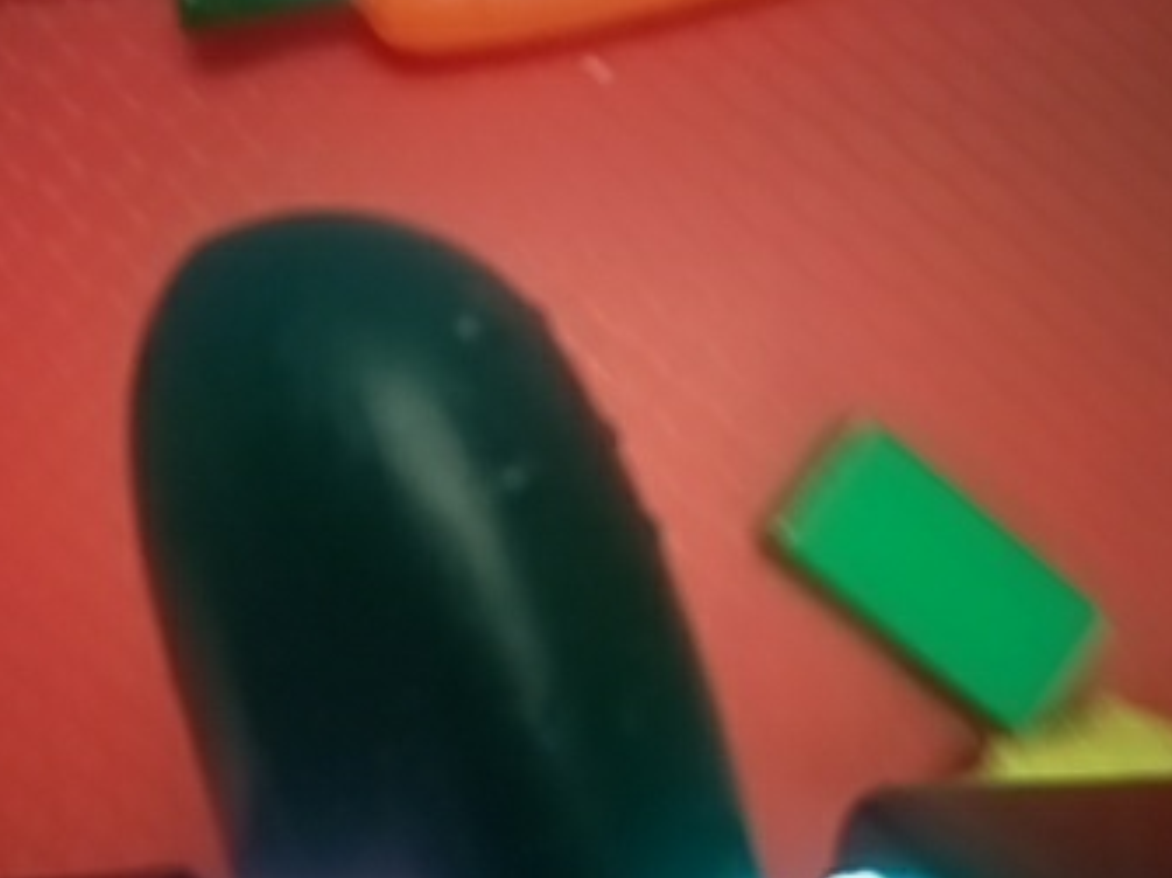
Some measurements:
Is the bright green block near (904,550)'s width under 6 cm?
yes
Okay, and how long is the bright green block near (904,550) in cm? Answer in a sentence.
That's around 6.3 cm.
The bright green block near (904,550) from the yellow cloth near (1100,739), distance in cm? Tell me briefly.
5.0 cm or so.
